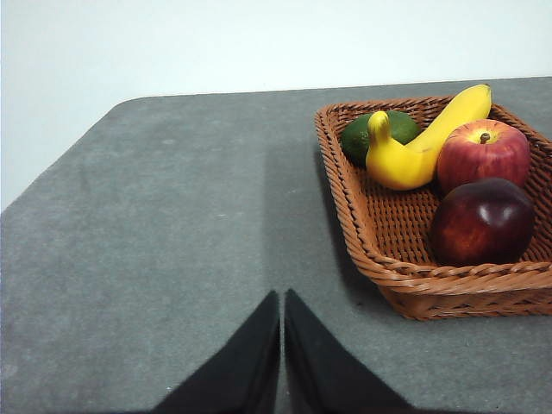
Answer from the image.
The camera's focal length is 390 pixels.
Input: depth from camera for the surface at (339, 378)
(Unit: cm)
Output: Roughly 7.5 centimetres
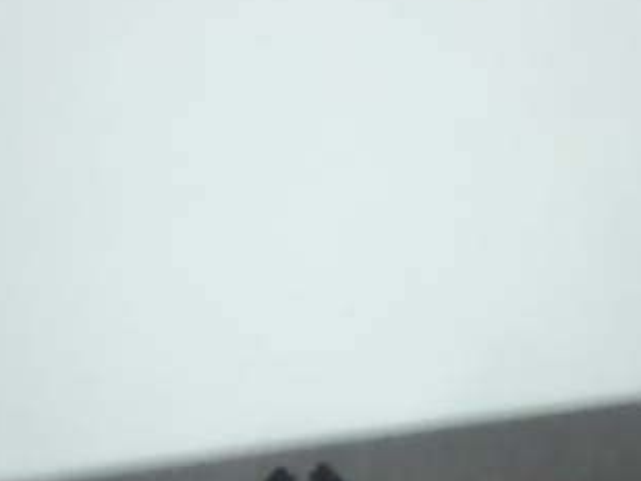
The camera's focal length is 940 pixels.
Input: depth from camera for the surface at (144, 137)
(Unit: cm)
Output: Roughly 71.9 centimetres
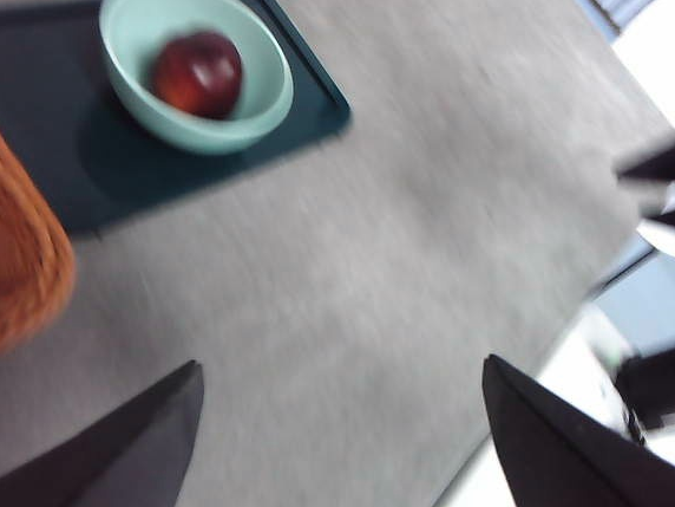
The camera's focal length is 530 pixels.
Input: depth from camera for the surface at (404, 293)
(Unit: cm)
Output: Roughly 42.0 centimetres
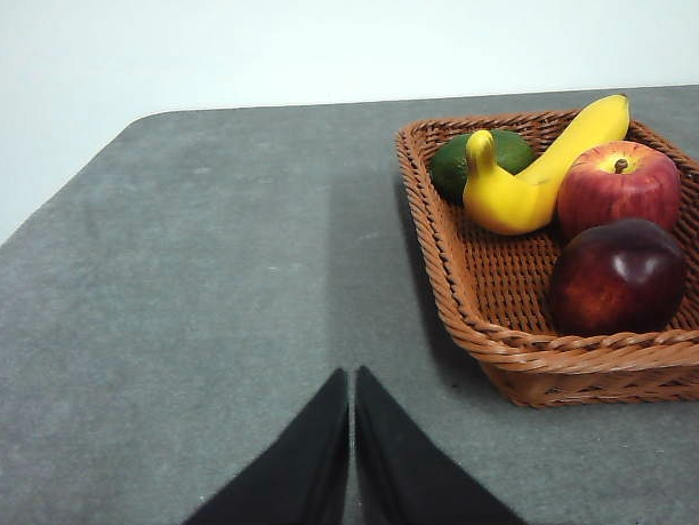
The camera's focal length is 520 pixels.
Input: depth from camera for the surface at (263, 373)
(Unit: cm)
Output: Roughly 28.9 centimetres
